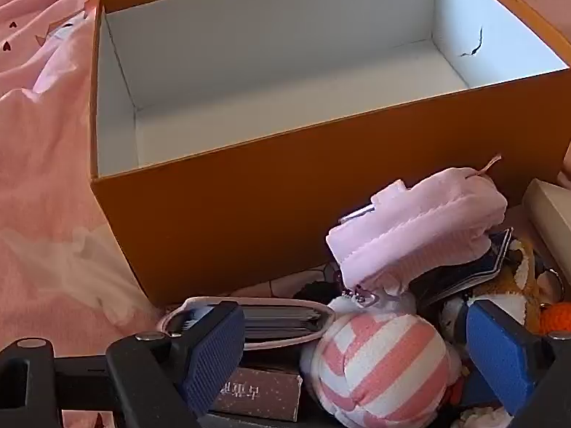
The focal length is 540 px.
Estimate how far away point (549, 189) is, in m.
0.338
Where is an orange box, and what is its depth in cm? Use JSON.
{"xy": [262, 94], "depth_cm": 46.6}
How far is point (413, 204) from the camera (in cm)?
22.6
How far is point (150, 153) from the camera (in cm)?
41.5
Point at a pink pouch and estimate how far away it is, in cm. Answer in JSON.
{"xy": [427, 226], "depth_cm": 22.3}
